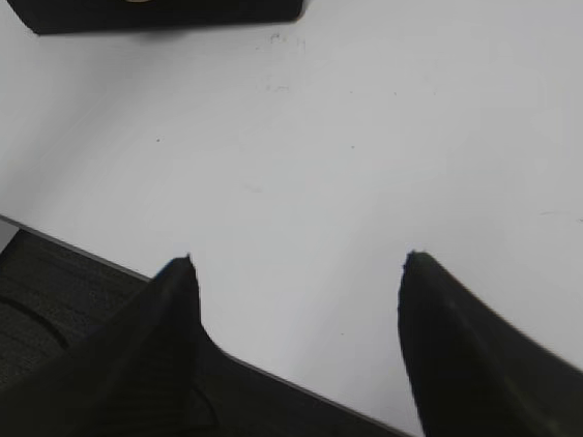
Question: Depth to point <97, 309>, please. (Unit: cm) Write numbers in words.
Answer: One hundred seventeen centimetres

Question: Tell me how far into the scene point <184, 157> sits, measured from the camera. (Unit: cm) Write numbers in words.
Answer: Thirty-eight centimetres

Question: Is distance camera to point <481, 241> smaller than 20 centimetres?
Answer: No

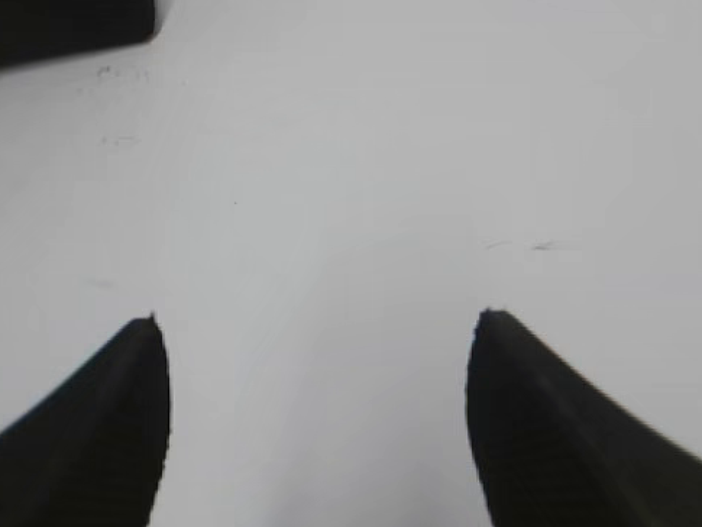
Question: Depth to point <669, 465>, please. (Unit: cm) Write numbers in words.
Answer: Eight centimetres

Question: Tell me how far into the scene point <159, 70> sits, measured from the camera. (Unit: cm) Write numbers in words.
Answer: Forty-four centimetres

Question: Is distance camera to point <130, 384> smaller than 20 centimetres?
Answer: Yes

